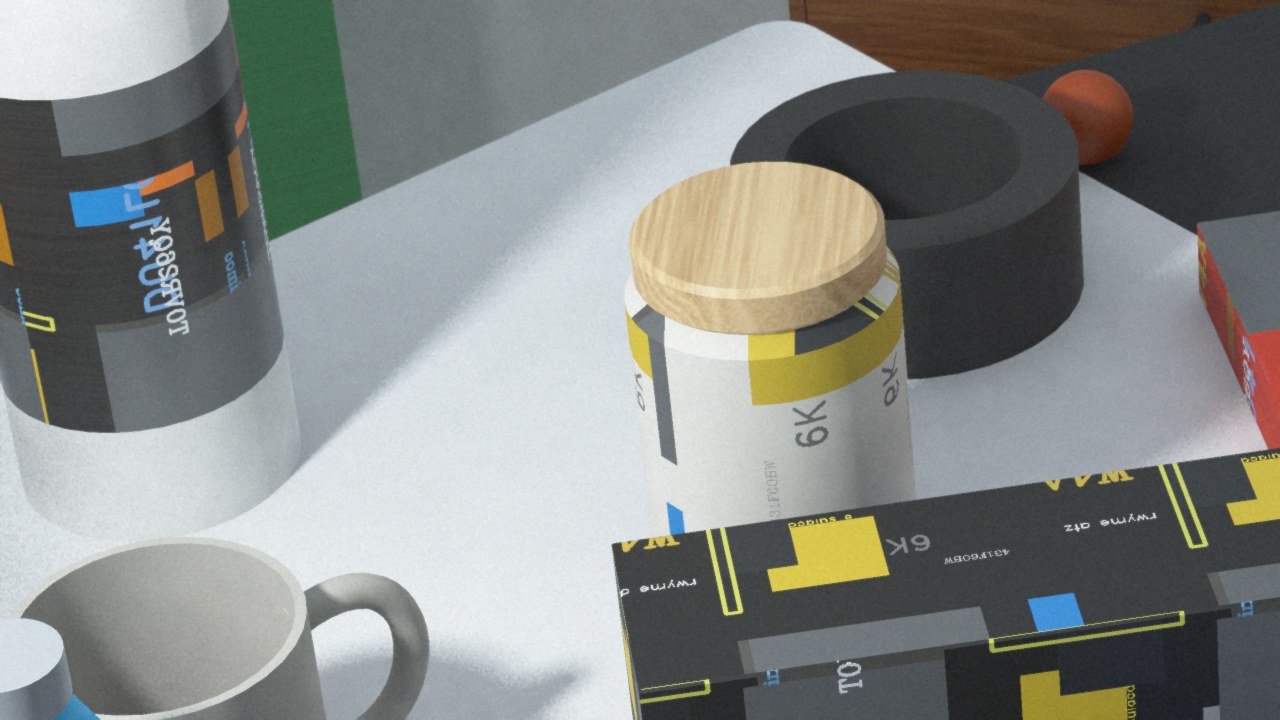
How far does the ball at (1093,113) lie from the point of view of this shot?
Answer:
143 cm
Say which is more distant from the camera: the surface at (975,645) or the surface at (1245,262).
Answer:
the surface at (1245,262)
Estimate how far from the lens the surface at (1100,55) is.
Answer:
151 cm
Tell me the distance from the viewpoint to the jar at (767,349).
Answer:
119 cm
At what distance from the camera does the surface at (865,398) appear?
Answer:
121 cm
